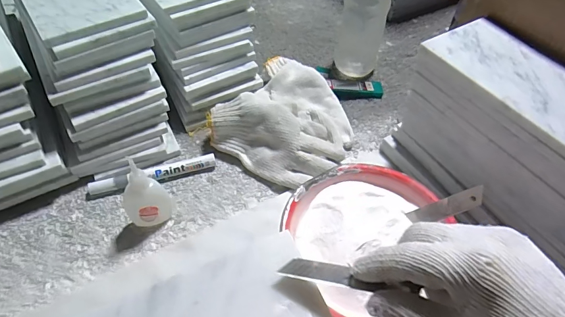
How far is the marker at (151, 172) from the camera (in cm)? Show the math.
Opposite edges: (87, 190), (215, 159)
True size across the view ≈ 15.4 cm
Apparent size = √((215 - 87)² + (190 - 159)²) = 132 px
Focal length ≈ 380 px
Depth = focal length · true size / apparent size = 380 · 15.4 / 132 = 44.3 cm
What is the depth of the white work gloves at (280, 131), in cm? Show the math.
Opposite edges: (218, 150), (315, 69)
True size across the view ≈ 15.8 cm
Apparent size = √((315 - 218)² + (150 - 69)²) = 126 px
Depth = focal length · true size / apparent size = 380 · 15.8 / 126 = 47.7 cm
